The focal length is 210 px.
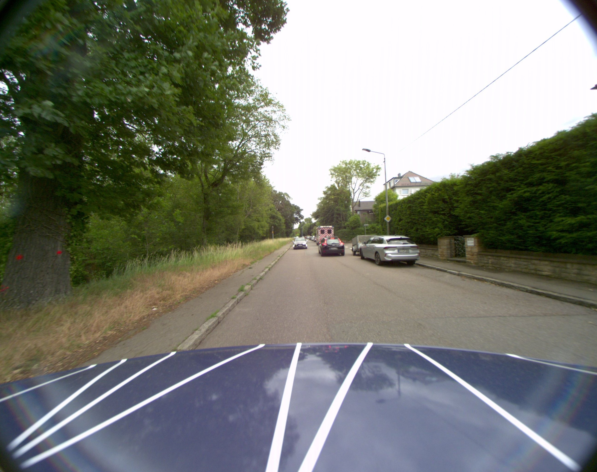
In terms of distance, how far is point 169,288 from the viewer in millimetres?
5628

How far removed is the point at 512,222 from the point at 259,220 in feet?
96.4

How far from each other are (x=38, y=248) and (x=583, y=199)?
12572 millimetres

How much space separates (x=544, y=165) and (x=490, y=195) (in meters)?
1.82

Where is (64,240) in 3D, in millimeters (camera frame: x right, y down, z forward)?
(-5370, 36, 4789)

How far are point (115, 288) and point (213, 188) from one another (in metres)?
10.2

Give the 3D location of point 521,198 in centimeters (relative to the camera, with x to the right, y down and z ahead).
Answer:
(686, -123, 649)

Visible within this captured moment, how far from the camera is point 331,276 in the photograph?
8667 mm

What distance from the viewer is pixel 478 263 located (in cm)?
825

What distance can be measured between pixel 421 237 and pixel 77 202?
551 inches

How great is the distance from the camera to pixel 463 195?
890cm

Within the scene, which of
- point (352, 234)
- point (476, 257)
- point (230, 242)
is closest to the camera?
point (476, 257)

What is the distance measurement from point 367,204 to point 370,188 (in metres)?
36.7

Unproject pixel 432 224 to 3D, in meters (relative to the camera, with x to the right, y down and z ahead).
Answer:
(6.85, -0.72, 10.82)

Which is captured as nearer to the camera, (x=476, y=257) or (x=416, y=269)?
(x=476, y=257)

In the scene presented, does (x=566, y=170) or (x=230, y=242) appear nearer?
(x=566, y=170)

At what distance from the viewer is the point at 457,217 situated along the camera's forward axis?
8947 millimetres

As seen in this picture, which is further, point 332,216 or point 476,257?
point 332,216

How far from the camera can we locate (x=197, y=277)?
24.0ft

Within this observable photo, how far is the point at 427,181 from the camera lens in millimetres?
37961

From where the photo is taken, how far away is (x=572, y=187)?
5439 mm

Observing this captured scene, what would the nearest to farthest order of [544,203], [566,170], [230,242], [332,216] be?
[566,170] < [544,203] < [230,242] < [332,216]

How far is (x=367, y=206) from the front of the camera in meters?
71.7
